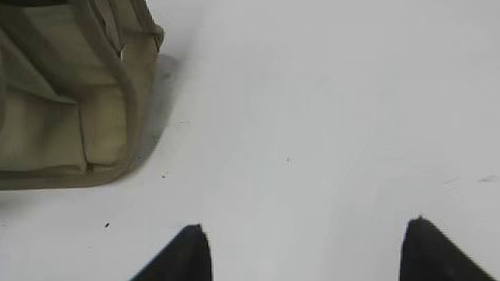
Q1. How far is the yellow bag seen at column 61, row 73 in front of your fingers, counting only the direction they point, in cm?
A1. Still 25.2 cm.

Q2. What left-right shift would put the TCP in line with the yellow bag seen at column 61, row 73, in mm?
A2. Looks like 165 mm left.

